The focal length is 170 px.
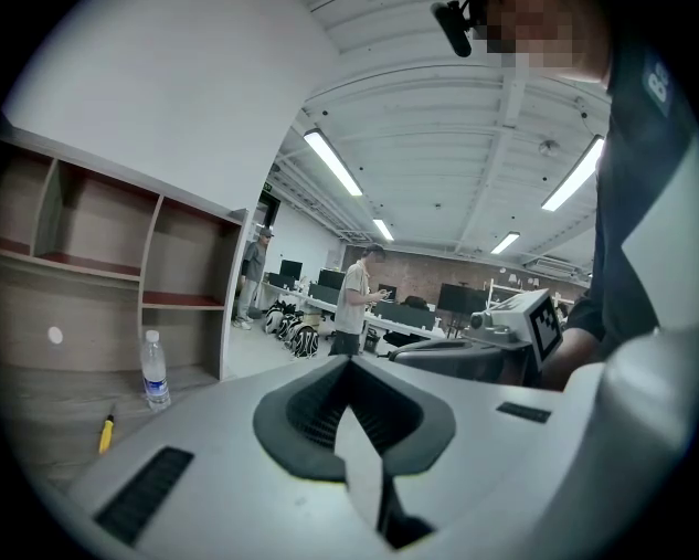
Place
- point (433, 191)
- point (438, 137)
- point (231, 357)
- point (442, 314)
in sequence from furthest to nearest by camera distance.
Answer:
point (442, 314)
point (433, 191)
point (231, 357)
point (438, 137)

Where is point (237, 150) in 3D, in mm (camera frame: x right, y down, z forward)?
(-380, -444, 418)

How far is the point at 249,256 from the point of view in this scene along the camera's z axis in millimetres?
2469

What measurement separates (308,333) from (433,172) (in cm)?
266.5

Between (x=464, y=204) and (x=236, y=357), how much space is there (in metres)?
3.88

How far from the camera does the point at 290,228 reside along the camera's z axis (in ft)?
11.65

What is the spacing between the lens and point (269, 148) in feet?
1.72

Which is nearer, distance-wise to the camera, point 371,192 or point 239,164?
point 239,164

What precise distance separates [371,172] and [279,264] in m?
2.61

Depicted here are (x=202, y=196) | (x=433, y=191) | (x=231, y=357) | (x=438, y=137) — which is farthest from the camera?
(x=433, y=191)

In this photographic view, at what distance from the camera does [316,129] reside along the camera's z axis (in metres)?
1.06

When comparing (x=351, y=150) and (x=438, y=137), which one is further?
(x=351, y=150)

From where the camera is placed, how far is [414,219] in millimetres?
3213

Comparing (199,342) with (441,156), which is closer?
(199,342)

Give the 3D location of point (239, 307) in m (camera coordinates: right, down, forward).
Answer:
(-1.899, 0.478, 2.533)

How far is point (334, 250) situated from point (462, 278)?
367.4 centimetres

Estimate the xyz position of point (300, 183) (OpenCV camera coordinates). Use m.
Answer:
(-0.814, -1.622, 2.511)

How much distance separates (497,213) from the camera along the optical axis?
2048mm

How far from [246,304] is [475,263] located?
5.31m

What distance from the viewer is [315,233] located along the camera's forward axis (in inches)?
165.28

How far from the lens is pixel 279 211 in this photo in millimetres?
3212

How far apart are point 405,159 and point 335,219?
8.017 ft

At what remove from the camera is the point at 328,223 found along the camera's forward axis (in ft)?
13.07
